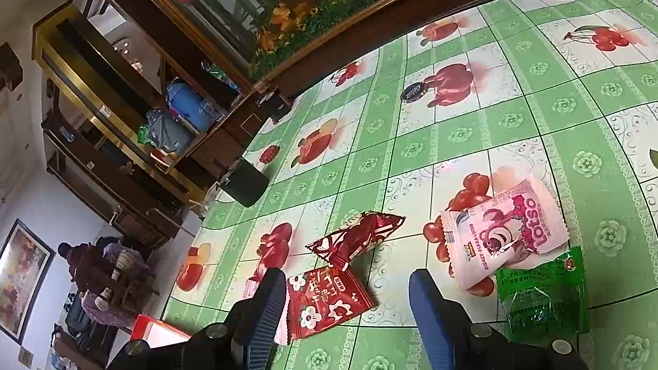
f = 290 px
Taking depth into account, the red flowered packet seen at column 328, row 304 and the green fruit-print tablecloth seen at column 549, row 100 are 10in apart.
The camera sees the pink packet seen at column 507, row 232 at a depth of 6in.
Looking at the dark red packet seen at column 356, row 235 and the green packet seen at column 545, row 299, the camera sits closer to the green packet.
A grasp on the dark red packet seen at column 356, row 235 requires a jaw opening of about 1in.
